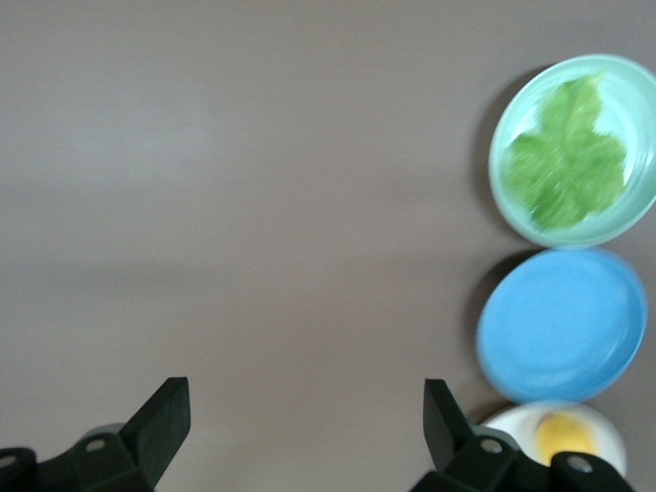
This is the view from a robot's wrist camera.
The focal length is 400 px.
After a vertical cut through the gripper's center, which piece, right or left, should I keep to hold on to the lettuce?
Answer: Right.
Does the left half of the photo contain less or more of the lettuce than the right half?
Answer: Less.
